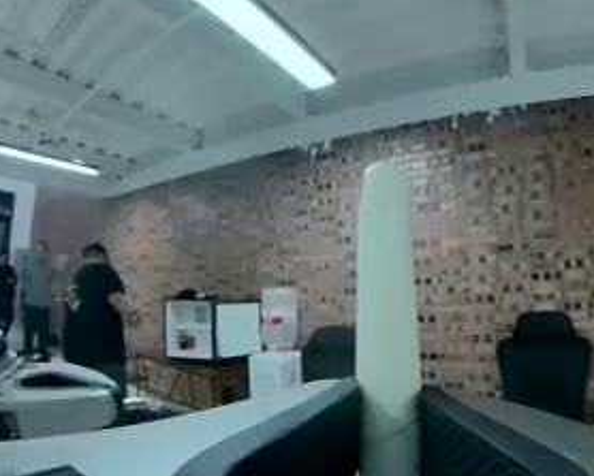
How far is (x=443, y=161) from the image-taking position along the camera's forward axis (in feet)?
7.94

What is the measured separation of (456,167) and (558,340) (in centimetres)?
153.1

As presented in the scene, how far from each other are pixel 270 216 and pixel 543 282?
2.79 metres

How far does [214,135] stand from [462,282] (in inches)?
147.21

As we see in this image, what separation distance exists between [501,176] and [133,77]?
3.81 meters

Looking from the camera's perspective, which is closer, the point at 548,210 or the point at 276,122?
the point at 548,210

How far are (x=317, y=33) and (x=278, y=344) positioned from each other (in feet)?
9.03

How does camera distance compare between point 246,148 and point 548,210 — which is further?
point 246,148

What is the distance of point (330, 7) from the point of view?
2.13m

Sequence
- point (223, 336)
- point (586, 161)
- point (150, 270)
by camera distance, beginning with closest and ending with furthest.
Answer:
point (586, 161), point (223, 336), point (150, 270)

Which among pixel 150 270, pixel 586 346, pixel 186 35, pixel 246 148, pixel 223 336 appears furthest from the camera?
pixel 150 270

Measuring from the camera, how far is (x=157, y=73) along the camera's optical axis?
3.25 m

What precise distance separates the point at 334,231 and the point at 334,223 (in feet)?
0.28

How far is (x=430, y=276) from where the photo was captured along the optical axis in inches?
91.87

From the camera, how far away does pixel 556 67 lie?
1.99m

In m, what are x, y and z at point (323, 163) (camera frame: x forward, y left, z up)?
(3.322, -0.261, 0.780)

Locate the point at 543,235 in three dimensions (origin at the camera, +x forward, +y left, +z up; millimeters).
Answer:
(1850, -1740, 9)

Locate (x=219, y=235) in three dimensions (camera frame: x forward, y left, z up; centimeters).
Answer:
(413.1, 97.7, 2.6)

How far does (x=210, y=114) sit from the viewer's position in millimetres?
4077

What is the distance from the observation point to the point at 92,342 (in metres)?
2.19

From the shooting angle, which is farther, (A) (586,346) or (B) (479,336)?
(B) (479,336)

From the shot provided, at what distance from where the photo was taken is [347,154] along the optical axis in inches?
124.02

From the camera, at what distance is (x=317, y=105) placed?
11.352 feet
